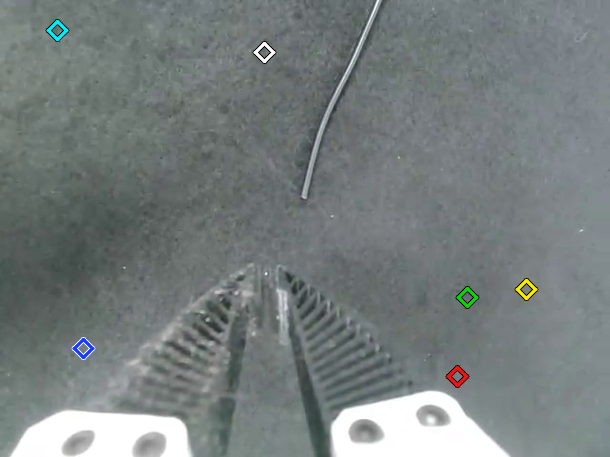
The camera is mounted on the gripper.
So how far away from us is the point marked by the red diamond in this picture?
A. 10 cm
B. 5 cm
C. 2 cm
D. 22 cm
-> D
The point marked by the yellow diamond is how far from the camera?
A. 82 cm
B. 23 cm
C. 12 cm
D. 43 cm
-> B
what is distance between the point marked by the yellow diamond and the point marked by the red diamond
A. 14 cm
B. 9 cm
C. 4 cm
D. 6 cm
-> D
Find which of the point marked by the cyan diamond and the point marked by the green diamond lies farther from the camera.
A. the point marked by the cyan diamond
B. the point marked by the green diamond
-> B
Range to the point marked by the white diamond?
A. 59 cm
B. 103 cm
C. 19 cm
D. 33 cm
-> C
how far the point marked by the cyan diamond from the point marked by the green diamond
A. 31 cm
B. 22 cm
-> B
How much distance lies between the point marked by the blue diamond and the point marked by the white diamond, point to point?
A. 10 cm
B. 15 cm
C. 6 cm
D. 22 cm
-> B
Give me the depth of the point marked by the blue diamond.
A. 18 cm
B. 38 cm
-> A
